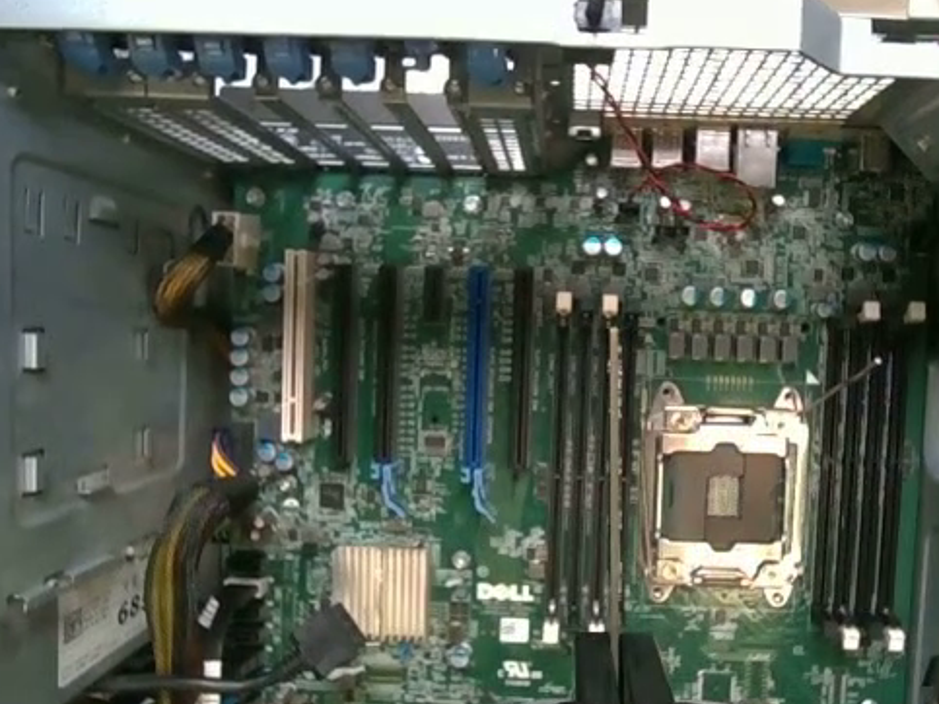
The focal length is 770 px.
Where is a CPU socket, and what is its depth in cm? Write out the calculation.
Pixel: (726, 475)
Opposite edges: (719, 583), (727, 408)
Span in pixels = sqrt((727 - 719)^2 + (583 - 408)^2) = 175 px
Real span ≈ 8.1 cm
Depth = focal length * real span / span in pixels = 770 * 8.1 / 175 = 35.6 cm
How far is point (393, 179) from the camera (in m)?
0.352
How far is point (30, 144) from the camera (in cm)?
22.9
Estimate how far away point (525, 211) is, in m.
0.353
